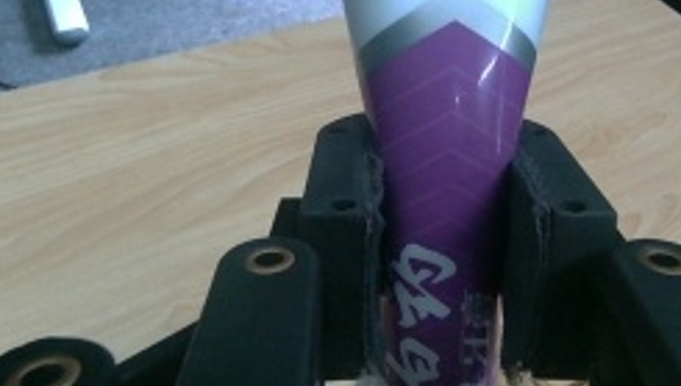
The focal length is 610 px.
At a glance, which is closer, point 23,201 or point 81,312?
point 81,312

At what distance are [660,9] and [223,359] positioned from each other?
0.59 m

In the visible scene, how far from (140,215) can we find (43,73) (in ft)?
3.61

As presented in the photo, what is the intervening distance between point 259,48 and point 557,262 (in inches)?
15.20

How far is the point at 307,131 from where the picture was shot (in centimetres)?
38.9

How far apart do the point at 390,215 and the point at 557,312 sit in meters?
0.03

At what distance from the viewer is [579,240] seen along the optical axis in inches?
2.97

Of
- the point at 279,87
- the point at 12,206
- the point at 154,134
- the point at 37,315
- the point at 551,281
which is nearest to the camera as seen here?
the point at 551,281

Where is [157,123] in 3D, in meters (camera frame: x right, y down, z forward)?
(-0.114, -0.044, 0.381)

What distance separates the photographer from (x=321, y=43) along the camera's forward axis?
447 millimetres

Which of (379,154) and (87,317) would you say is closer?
(379,154)

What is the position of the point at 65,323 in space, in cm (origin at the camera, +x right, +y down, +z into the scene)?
(-12.9, 6.1, 29.6)

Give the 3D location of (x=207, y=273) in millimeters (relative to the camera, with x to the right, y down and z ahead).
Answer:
(-68, 41, 319)

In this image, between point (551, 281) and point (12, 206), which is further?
point (12, 206)

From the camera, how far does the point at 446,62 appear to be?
8.3cm

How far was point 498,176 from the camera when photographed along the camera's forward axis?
3.50 inches

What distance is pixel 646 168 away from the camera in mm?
397

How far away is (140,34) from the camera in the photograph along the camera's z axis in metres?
1.38

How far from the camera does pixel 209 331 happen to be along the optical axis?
63 mm

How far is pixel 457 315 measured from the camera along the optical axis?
3.67 inches

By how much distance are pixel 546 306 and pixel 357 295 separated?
0.082 feet

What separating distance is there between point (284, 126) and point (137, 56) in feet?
3.48

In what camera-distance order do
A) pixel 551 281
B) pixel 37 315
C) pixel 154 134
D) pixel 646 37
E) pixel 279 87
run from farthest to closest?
pixel 646 37 → pixel 279 87 → pixel 154 134 → pixel 37 315 → pixel 551 281
